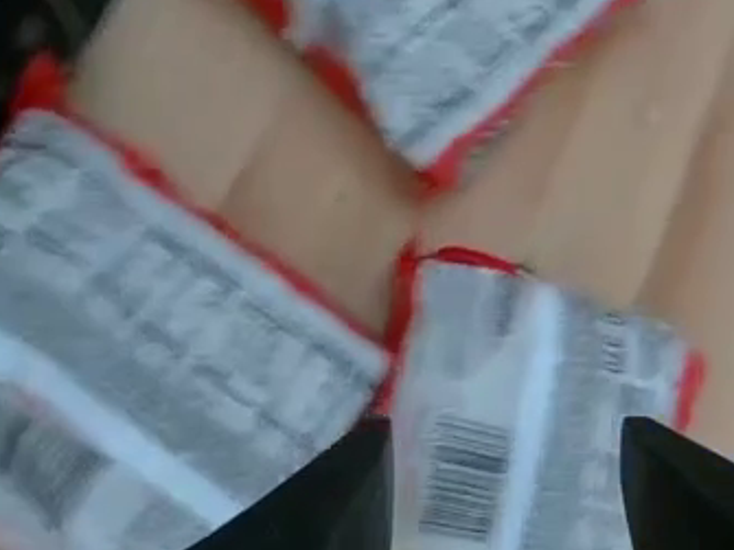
the spot at (51,189) depth from viewpoint: 18.3 centimetres.
the red-white packet located at (544,470) → the spot at (450,42) length: 12.4 centimetres.
farther from lens, the spot at (1,353) or the spot at (345,215): The spot at (345,215).
range the spot at (1,353) to the spot at (125,505): 4.3 centimetres.
the spot at (428,487) depth (from camera): 17.7 centimetres.
